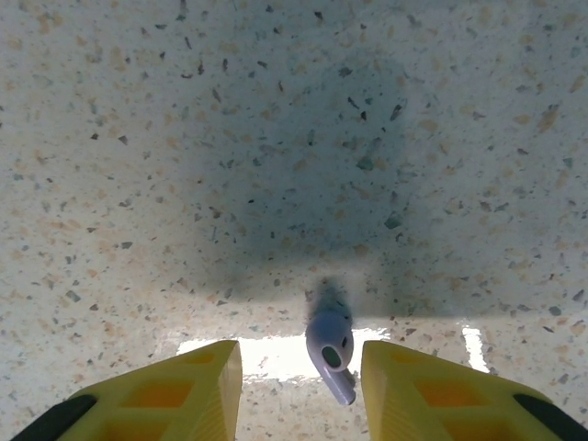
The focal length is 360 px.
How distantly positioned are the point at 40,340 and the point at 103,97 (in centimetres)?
8.7

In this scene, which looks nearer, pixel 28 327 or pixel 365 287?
pixel 365 287

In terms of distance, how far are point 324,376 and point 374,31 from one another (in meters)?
0.09

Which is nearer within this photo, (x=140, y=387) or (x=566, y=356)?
(x=140, y=387)

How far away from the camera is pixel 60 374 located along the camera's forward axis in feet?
0.41

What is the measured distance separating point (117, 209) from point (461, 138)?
9.6 cm

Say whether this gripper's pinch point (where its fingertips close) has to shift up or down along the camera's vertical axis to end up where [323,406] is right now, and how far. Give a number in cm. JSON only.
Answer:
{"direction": "down", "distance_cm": 2.4}

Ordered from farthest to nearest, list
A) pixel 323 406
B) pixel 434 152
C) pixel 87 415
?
pixel 323 406 > pixel 434 152 > pixel 87 415

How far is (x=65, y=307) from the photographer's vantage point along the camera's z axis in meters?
0.12

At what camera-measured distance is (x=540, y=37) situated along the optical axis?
80 millimetres

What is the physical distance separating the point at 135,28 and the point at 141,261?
0.06 meters

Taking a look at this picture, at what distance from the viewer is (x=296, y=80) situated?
89 mm

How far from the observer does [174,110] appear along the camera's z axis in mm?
95

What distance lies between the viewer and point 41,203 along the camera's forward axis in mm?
108

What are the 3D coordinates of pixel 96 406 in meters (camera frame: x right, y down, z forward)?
(-0.034, 0.031, 0.061)

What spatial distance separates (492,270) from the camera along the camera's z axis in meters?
0.10

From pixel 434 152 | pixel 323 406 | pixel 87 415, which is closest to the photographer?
pixel 87 415

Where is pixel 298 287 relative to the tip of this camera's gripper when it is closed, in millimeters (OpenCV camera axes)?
(-1, -16, 12)

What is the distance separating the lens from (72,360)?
0.405 feet

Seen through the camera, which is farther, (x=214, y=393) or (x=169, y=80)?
(x=169, y=80)

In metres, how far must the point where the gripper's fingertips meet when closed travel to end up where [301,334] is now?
0.02

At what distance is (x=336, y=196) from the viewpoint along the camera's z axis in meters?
0.10

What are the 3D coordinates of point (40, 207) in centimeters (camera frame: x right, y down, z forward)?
(-7.7, -0.5, 10.8)

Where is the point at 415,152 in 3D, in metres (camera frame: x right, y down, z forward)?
(0.030, -0.018, 0.090)

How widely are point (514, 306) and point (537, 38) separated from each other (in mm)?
67

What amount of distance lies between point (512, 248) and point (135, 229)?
0.345 feet

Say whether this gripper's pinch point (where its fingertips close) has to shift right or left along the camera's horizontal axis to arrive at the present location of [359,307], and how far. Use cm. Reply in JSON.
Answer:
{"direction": "right", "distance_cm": 1.7}
